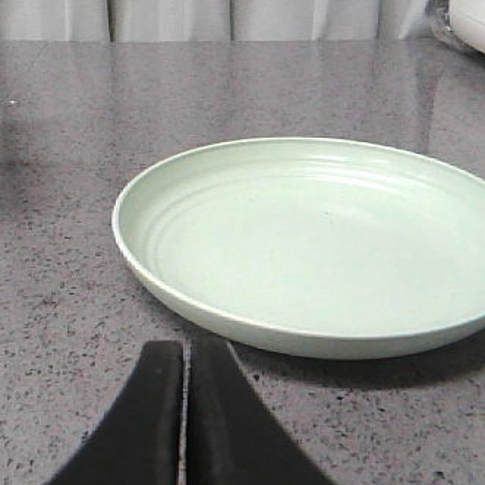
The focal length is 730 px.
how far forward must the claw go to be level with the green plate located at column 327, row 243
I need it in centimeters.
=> 23.4
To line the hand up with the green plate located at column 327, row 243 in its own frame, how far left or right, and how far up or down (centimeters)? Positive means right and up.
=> +7.3, -7.5
